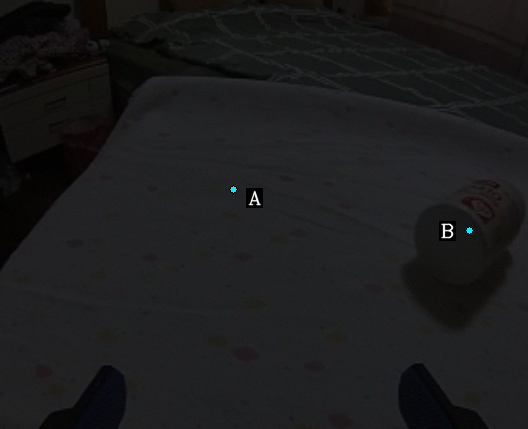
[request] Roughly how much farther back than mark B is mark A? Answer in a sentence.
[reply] Seen from the camera, mark A lies further off than mark B by about 8.8 centimetres.
